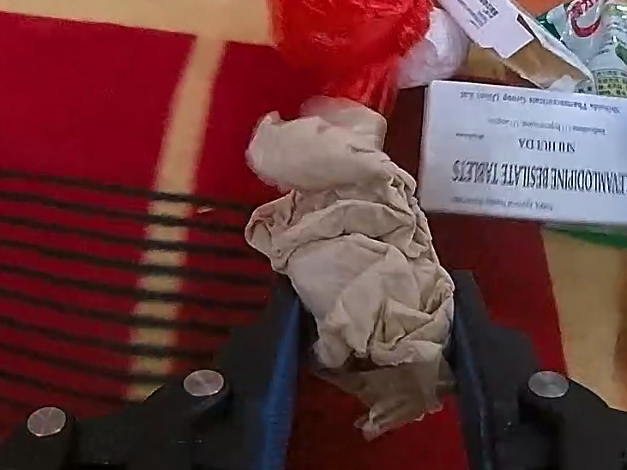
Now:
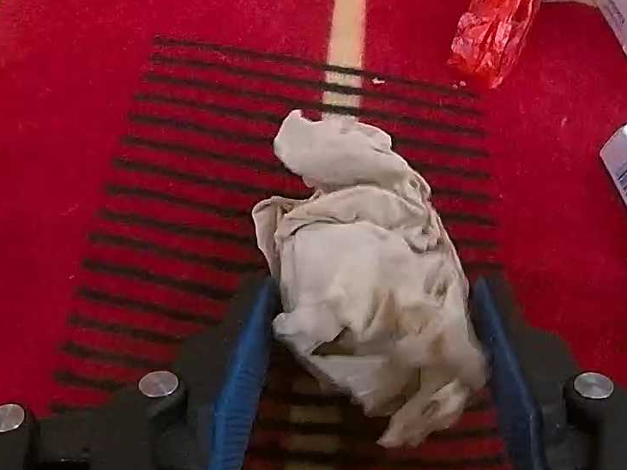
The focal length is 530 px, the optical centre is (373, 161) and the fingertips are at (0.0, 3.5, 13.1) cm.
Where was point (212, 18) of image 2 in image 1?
[49, 142]
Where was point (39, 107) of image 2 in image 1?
out of view
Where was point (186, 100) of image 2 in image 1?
[21, 242]
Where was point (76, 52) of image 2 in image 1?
out of view
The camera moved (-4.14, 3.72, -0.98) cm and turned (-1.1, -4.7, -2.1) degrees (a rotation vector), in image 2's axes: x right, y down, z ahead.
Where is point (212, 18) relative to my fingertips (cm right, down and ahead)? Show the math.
In image 1: (49, 142)
Lens distortion: too large to triangulate
Estimated depth ≈ 17.7 cm
Right of the camera ≈ -5.7 cm
Down from the camera ≈ -5.1 cm
From the fingertips = (right, down, depth) − fingertips = (-5.7, -5.1, 17.7) − (0.0, 3.5, 13.1) = (-5.7, -8.6, 4.6) cm
Between the fingers? no
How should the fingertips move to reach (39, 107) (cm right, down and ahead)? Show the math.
In image 1: out of view, so can't triangulate
Estimated depth ≈ 14.2 cm
Right of the camera ≈ -10.5 cm
Down from the camera ≈ -1.7 cm
From the fingertips = (right, down, depth) − fingertips = (-10.5, -1.7, 14.2) − (0.0, 3.5, 13.1) = (-10.5, -5.2, 1.1) cm
Between the fingers? no
